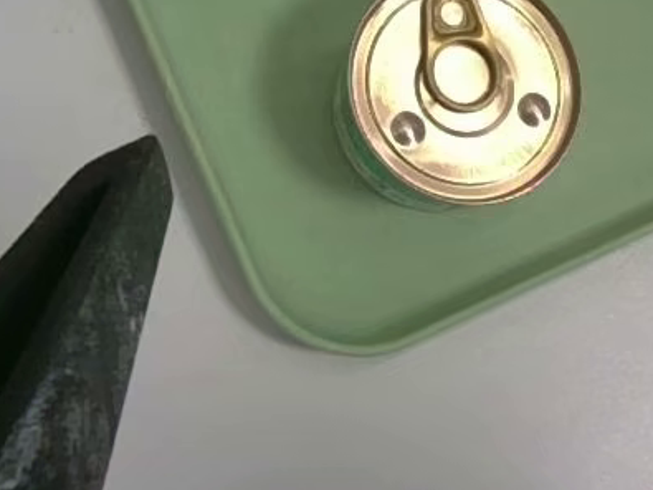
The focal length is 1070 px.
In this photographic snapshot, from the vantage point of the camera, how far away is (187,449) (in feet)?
0.992

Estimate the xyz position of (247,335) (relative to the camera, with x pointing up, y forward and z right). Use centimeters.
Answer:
(-2.5, 30.7, -2.1)

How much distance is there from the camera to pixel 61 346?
94mm

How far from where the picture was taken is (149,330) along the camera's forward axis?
30.4cm

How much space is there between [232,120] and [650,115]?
0.131m

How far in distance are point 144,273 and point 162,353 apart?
0.187 meters

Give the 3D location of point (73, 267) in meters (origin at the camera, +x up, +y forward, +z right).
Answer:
(-0.002, 0.103, -0.023)

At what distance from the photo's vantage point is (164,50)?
0.308 meters

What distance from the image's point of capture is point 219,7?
312mm

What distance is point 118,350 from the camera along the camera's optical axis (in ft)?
0.365

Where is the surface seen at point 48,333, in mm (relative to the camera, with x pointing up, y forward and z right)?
(-7, 94, -23)

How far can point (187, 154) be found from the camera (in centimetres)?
30.9

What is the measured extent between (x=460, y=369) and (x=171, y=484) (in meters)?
0.087

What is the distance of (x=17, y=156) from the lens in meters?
0.302

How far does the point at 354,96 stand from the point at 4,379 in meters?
0.198

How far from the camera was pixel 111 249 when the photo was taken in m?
0.107

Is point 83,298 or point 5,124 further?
point 5,124

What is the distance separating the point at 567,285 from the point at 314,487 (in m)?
0.096

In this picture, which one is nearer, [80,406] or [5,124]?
[80,406]
